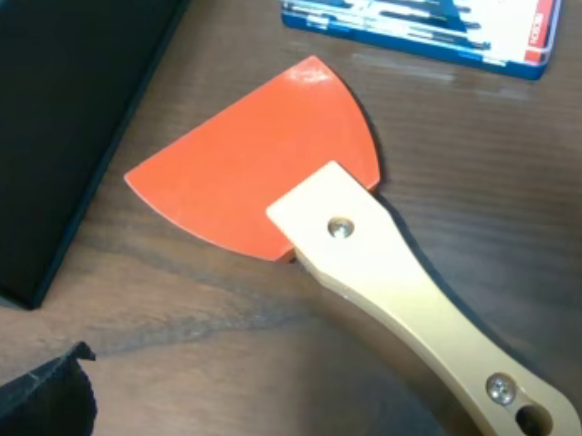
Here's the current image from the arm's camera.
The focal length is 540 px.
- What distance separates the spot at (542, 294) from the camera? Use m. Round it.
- 0.19 m
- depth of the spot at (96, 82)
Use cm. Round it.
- 22 cm
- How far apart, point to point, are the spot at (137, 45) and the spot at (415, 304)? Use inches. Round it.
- 7 in
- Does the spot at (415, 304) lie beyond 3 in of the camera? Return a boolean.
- True
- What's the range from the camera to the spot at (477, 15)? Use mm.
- 253 mm
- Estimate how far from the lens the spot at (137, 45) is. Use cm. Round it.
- 25 cm
